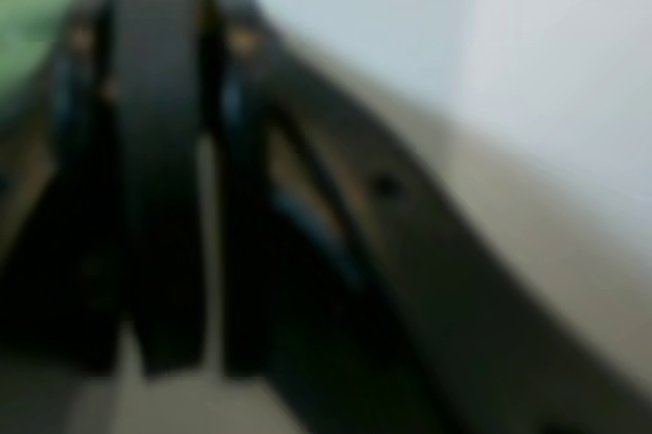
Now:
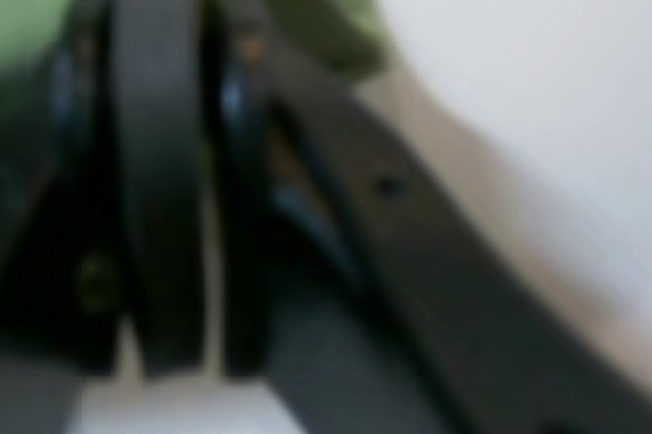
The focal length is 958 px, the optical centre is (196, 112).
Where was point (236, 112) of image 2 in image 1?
on the gripper
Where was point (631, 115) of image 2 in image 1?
hidden
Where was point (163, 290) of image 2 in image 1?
on the gripper
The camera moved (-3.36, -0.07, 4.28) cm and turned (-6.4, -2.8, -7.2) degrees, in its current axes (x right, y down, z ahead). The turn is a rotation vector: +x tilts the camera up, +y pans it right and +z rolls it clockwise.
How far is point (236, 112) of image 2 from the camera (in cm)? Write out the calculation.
Same point in image 1: it moves with the camera, so can't triangulate
Depth ≈ 9.5 cm
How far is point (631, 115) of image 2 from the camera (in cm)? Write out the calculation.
Same point in image 1: hidden, so can't triangulate
Depth ≈ 19.1 cm
